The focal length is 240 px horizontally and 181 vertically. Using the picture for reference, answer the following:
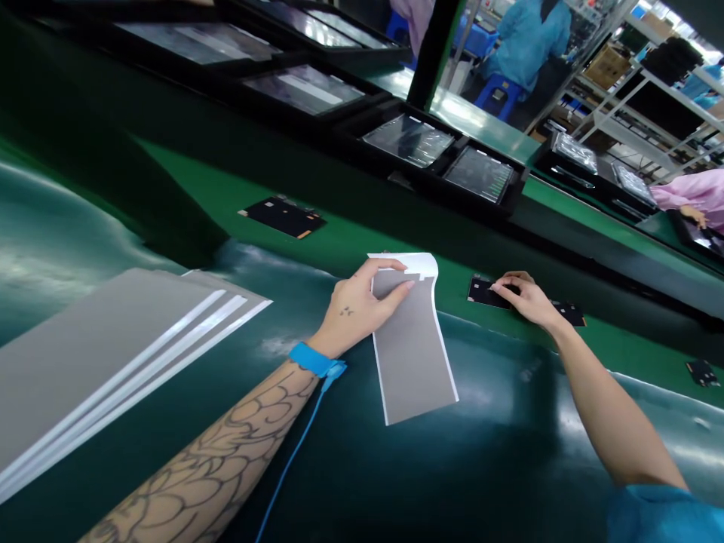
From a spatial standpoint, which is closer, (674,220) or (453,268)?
(453,268)

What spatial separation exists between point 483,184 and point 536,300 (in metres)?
0.40

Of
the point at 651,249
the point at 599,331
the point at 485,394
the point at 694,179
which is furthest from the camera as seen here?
the point at 694,179

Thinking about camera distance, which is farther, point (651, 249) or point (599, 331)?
point (651, 249)

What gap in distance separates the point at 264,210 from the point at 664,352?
892 millimetres

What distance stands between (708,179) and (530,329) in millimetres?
1278

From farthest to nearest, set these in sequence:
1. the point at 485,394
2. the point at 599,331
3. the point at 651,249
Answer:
the point at 651,249
the point at 599,331
the point at 485,394

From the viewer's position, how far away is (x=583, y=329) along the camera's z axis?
1.135 feet

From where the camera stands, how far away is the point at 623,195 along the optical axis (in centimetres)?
49.8

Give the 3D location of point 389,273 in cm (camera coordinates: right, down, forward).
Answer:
(3.5, 0.4, 32.8)

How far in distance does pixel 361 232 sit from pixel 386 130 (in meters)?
0.36

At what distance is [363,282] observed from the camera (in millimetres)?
300

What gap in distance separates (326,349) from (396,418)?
0.474ft

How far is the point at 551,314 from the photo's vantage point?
292 mm

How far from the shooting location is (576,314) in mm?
361

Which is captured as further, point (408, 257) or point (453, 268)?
point (453, 268)

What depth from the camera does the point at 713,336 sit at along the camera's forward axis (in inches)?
12.91

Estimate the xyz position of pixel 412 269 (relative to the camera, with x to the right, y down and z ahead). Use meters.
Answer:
(0.068, -0.004, 0.340)

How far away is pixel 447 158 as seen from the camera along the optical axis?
0.53m

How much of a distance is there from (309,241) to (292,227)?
0.135ft

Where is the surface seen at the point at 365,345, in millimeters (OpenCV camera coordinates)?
(5, 130, 342)

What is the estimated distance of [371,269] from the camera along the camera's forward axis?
0.996 ft

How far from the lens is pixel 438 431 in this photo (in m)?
0.30
